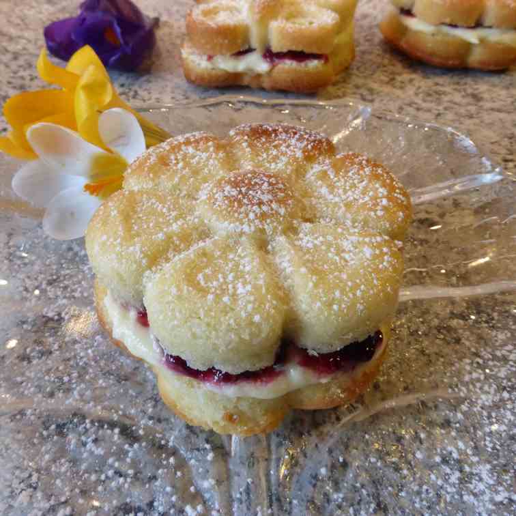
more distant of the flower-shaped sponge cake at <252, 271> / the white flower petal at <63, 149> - The white flower petal
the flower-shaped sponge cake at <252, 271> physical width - 0.075 m
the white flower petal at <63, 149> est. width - 0.013 m
